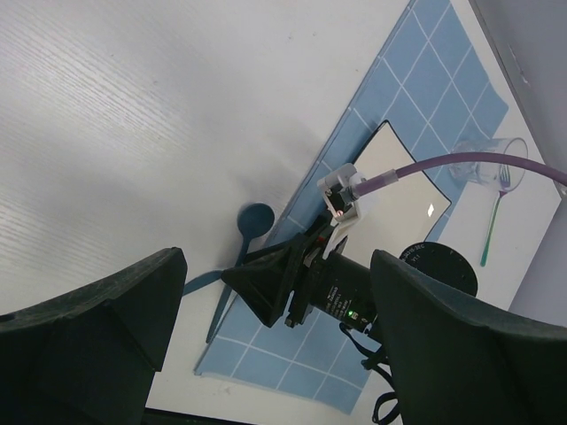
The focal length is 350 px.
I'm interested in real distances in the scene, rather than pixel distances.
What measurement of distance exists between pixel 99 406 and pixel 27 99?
0.280 meters

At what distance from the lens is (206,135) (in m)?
0.353

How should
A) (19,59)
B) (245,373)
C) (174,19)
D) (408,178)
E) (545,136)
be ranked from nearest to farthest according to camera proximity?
(19,59), (174,19), (245,373), (408,178), (545,136)

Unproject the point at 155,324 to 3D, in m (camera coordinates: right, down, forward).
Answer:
(-0.044, 0.037, 0.116)

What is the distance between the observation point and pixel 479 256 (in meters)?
0.706

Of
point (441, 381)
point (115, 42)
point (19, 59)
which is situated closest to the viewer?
point (441, 381)

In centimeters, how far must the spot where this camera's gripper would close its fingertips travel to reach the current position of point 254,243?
26.4

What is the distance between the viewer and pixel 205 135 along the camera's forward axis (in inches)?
13.84

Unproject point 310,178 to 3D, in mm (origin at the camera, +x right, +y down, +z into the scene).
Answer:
(29, -47, 433)

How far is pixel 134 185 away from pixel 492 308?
31.4 cm

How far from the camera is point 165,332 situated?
0.410 feet

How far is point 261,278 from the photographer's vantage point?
34.1cm

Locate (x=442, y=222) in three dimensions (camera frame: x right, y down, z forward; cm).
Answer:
(27.2, 1.2, 60.4)

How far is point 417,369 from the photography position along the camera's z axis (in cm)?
9.5

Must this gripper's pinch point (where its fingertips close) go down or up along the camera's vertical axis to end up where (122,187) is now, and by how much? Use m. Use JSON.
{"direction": "up", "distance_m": 0.043}

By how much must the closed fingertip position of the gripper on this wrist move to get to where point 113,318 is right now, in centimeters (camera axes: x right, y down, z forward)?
(-4.0, 1.0, -6.1)

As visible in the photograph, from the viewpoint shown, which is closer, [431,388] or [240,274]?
[431,388]

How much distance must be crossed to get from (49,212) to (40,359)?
11.09 inches

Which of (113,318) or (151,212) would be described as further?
(151,212)

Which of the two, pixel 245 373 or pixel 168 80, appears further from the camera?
pixel 245 373

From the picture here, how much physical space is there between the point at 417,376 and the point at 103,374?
0.269 feet

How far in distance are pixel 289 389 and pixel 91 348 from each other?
1.542 ft

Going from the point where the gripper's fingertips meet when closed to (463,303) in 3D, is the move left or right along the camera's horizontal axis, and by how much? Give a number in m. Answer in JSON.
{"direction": "right", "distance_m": 0.049}

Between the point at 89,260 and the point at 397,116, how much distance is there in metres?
0.422

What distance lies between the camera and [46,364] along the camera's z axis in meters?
0.064

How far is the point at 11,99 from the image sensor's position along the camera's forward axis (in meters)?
0.264

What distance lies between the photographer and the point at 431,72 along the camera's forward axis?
1.674ft
